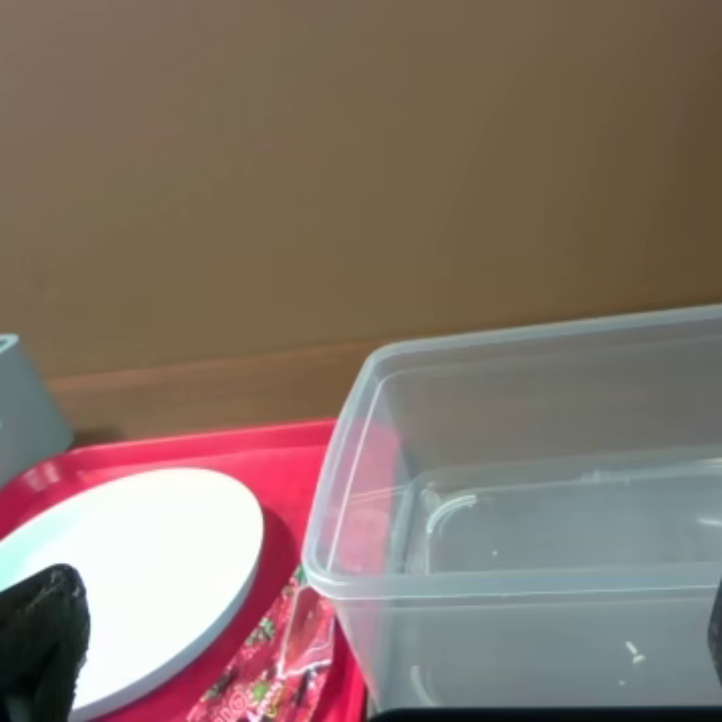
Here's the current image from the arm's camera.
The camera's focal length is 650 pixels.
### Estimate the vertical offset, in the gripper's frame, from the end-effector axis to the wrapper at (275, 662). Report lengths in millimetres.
178 millimetres down

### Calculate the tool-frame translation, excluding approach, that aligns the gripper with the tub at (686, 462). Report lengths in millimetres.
164 millimetres right and 138 millimetres down

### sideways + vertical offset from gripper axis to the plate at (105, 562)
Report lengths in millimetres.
180 millimetres left and 204 millimetres down

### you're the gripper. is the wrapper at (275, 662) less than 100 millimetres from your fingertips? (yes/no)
No

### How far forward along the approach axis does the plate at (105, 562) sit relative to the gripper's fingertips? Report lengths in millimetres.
Roughly 233 millimetres

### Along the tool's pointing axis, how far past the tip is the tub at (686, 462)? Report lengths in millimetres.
Roughly 245 millimetres

